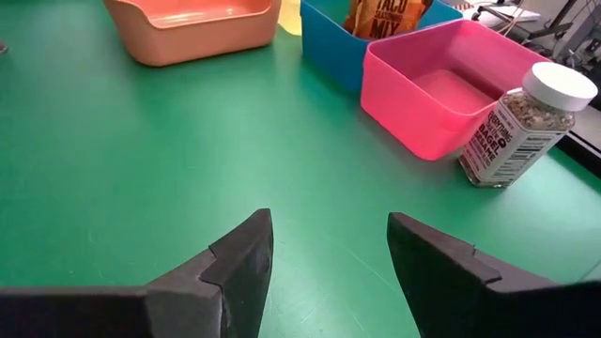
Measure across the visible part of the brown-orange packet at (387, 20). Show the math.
Actual size: about 9.3 cm
Edge pixels: (346, 20), (419, 20)
Size in the image = 419 - 346 = 73 px
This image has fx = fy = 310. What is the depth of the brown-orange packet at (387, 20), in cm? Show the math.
Depth = focal length * actual size / size in the image = 310 * 9.3 / 73 = 39.5 cm
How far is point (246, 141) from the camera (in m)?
0.293
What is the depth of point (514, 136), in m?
0.241
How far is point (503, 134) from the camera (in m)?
0.251
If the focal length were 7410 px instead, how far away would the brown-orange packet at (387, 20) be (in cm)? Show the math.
Depth = focal length * actual size / size in the image = 7410 * 9.3 / 73 = 944.0 cm
